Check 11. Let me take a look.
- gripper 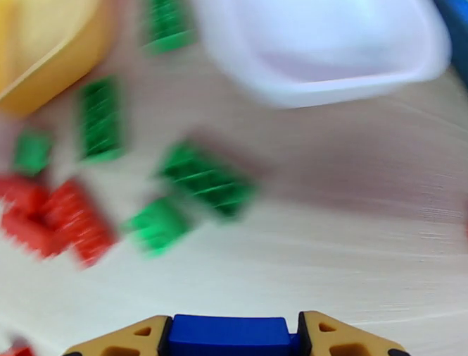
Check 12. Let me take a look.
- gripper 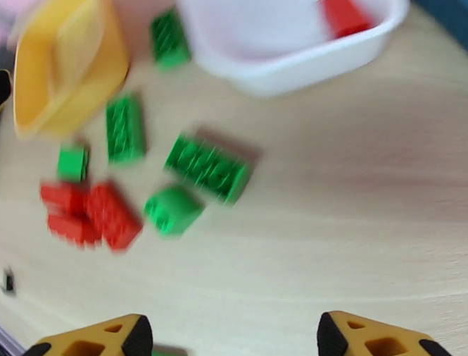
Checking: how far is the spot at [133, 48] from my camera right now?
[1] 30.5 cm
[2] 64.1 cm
[1]
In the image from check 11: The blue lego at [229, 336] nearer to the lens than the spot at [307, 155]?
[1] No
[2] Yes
[2]
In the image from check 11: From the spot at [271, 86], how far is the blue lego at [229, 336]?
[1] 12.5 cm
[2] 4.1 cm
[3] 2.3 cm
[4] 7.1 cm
[1]
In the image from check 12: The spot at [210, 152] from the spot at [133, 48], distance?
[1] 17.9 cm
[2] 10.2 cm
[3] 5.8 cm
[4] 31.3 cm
[1]
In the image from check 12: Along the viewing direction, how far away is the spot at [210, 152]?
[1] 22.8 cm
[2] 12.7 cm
[1]
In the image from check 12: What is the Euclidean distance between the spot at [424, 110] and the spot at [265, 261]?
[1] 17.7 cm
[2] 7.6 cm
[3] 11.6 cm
[1]
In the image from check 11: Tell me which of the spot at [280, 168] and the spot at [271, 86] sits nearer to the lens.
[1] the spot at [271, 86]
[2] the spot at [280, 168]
[1]
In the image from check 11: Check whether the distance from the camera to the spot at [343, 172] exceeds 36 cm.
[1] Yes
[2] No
[2]
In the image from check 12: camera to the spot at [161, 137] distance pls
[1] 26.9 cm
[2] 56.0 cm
[1]
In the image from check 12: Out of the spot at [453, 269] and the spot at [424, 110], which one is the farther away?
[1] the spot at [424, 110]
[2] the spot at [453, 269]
[1]
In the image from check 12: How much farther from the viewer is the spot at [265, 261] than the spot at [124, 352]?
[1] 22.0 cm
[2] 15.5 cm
[2]
